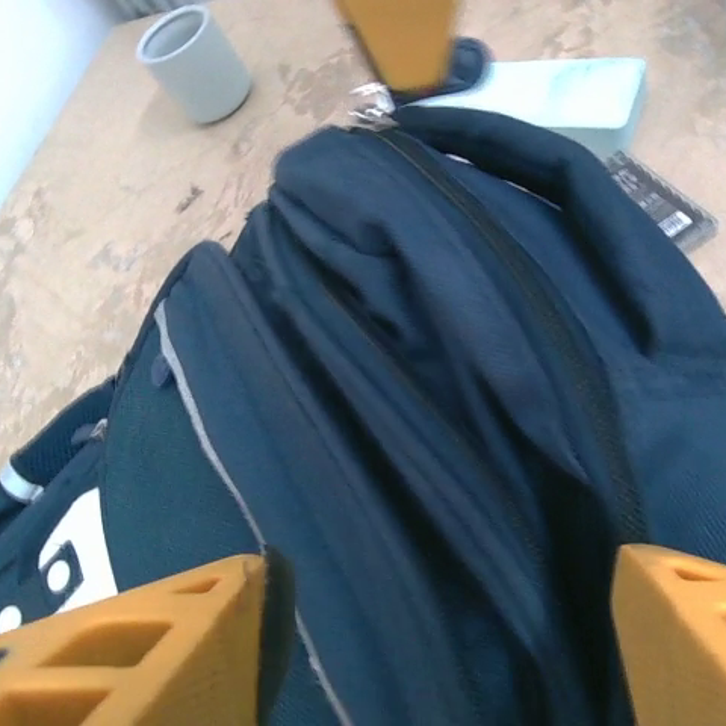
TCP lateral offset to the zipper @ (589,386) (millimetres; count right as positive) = 34
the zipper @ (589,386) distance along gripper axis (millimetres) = 58
